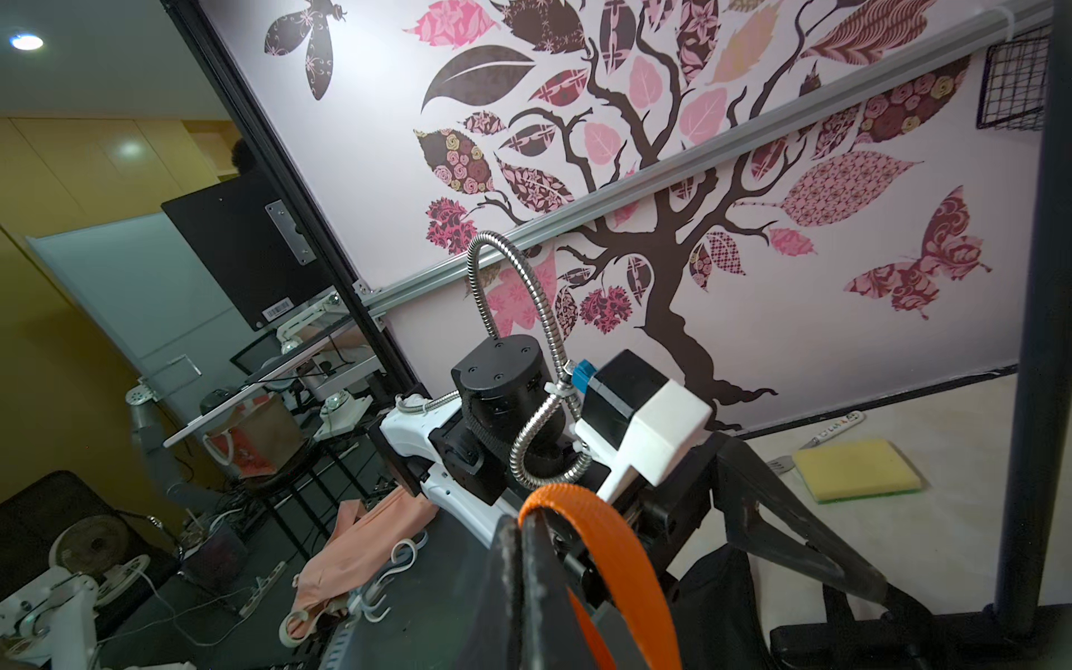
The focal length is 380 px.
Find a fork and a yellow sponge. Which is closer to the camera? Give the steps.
Fork: pixel (839, 426), depth ≈ 58.0 cm
Yellow sponge: pixel (857, 468), depth ≈ 50.9 cm
Depths: 50.9 < 58.0
Closer: yellow sponge
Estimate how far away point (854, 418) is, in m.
0.582
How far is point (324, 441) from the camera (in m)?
1.260
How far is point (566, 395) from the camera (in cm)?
21.0
